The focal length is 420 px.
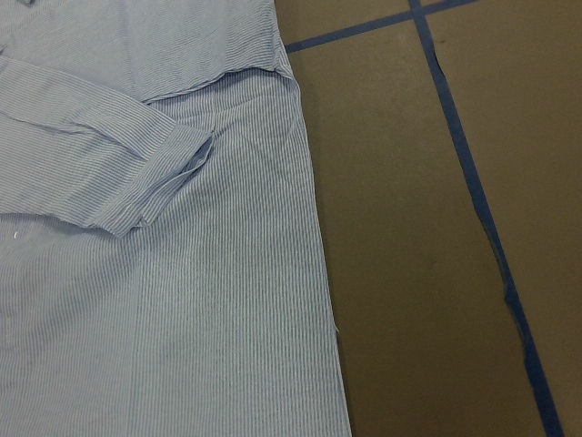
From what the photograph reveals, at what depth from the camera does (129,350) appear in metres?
0.322

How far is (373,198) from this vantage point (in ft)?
1.065

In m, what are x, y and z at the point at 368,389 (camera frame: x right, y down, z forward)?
(0.051, 0.115, 0.281)

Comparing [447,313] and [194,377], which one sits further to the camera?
[194,377]

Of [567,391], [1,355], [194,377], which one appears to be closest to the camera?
[567,391]

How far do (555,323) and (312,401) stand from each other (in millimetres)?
166

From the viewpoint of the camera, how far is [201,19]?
42.1 cm

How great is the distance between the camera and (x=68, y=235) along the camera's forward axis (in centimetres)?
36.4

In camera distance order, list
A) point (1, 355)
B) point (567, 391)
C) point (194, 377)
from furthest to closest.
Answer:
point (1, 355), point (194, 377), point (567, 391)

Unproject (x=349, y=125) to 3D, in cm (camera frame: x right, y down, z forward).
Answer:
(4.8, -7.6, 34.9)

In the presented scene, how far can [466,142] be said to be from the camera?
0.323 m

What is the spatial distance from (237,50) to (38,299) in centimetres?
27.8

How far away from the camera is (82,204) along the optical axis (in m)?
0.360

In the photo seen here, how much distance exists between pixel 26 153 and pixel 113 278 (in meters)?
0.168

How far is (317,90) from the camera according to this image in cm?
36.7

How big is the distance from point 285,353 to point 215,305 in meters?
0.065

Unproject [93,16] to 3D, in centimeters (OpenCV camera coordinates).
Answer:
(-21.7, -21.9, 45.9)

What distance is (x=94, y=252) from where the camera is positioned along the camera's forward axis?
35.2cm

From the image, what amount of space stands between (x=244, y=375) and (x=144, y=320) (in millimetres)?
92

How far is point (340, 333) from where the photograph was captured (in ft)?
0.974

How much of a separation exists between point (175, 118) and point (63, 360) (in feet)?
0.738

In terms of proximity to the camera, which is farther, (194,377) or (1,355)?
(1,355)

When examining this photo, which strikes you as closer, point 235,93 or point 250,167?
point 250,167
